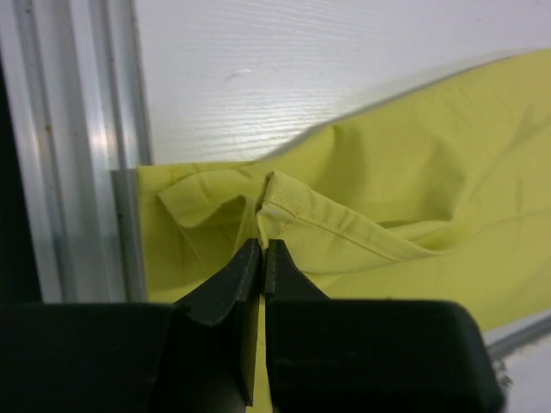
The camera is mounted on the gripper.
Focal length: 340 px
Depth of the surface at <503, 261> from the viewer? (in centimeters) 32.3
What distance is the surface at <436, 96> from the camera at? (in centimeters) 26.0
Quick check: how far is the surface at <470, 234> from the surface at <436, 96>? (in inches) 4.8
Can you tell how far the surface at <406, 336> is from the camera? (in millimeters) 33
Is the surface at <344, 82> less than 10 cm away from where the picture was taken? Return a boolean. False
